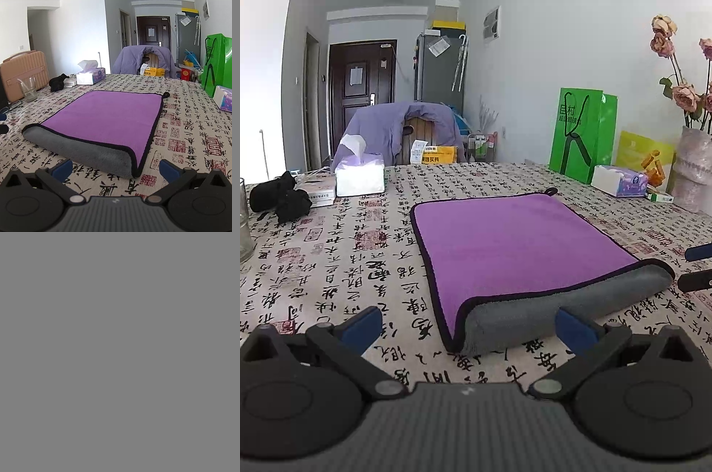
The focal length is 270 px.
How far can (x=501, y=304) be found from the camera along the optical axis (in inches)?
9.13

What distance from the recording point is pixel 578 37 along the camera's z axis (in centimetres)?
103.9

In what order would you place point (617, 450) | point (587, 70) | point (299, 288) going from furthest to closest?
point (587, 70) > point (299, 288) > point (617, 450)

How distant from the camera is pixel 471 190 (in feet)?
1.882

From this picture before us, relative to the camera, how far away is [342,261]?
0.305m

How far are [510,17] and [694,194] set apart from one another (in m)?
1.934

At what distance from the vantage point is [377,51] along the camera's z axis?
3.643 meters

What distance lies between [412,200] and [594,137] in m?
0.511

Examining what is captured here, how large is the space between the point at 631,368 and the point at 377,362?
0.585ft

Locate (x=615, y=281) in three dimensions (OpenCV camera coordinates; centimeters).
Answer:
(15.7, 5.0, 27.3)

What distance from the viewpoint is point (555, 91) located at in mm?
1350

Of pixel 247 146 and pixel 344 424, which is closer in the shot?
pixel 344 424

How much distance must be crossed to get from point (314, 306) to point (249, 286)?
0.363 ft

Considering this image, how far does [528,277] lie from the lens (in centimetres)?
30.0

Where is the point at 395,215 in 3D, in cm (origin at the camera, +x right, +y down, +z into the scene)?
(-13.3, -3.4, 43.3)

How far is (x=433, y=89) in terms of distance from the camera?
111.32 inches

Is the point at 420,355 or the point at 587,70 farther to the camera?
the point at 587,70

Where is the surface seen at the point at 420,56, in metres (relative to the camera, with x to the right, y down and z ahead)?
(-0.618, -2.059, 2.574)

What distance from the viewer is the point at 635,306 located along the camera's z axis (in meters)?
0.261

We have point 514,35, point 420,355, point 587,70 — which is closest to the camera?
point 420,355

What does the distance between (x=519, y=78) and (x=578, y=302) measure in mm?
1914

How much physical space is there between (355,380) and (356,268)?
259 millimetres

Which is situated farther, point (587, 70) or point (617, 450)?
point (587, 70)
